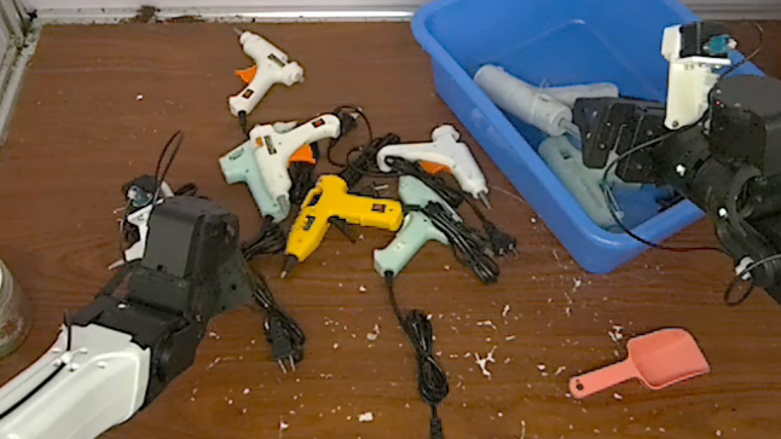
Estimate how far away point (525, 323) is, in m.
0.951
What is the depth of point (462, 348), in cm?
92.6
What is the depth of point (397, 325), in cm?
93.7
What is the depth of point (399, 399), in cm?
89.5
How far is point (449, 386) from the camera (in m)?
0.899
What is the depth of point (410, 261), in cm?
99.3
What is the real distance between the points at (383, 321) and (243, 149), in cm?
27.6
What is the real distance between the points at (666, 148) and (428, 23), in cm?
40.4
